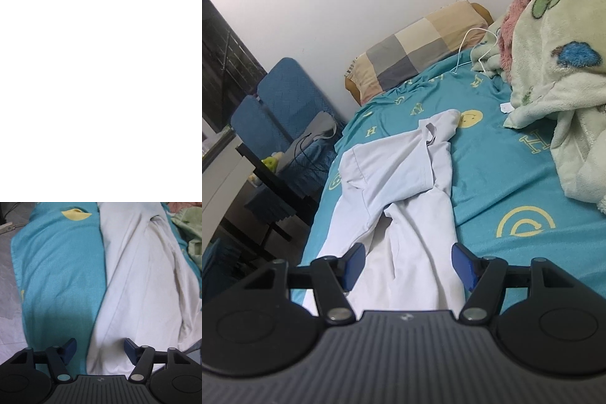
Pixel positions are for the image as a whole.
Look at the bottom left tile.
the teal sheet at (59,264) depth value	0.188 m
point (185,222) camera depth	0.409 m
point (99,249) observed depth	0.215 m
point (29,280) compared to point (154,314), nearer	point (29,280)
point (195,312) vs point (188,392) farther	point (195,312)
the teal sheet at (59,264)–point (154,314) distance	0.193 m
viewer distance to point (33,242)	0.194 m
